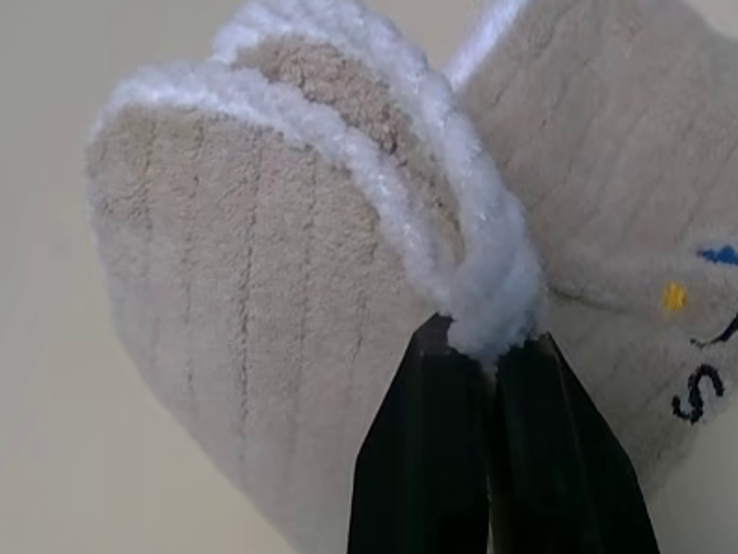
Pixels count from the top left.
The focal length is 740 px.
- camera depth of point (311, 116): 12 cm
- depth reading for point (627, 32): 22 cm
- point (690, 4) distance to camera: 25 cm
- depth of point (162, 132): 13 cm
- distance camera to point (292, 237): 13 cm
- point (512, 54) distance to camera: 21 cm
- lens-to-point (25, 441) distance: 29 cm
